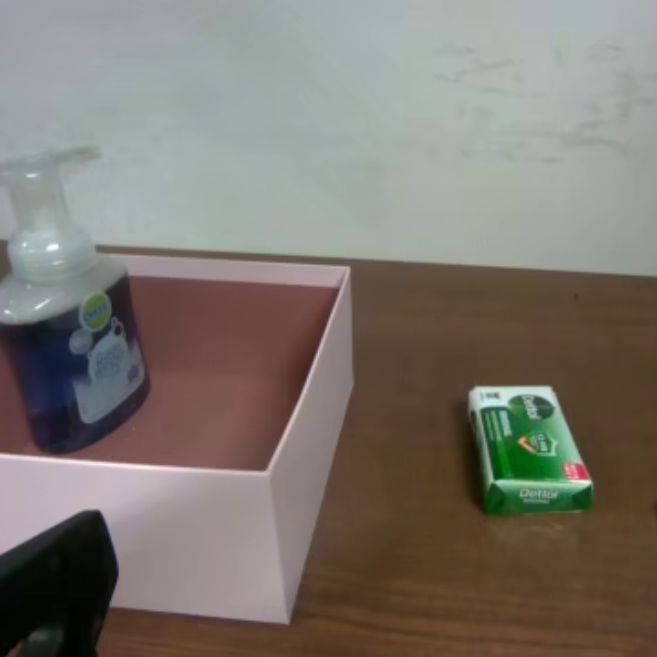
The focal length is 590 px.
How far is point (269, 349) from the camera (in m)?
0.417
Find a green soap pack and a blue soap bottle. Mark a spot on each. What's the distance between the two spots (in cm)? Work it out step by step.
Green soap pack: pixel (535, 473), depth ~ 31.5 cm
Blue soap bottle: pixel (61, 302), depth ~ 31.8 cm
Gap across the image ~ 27.1 cm
Depth gap = 31.8 - 31.5 = 0.3 cm
Straight-line distance = sqrt(gap across the image**2 + depth gap**2) = sqrt(27.1**2 + 0.3**2) = 27.1 cm
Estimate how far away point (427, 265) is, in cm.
62.5
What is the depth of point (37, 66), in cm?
57.2
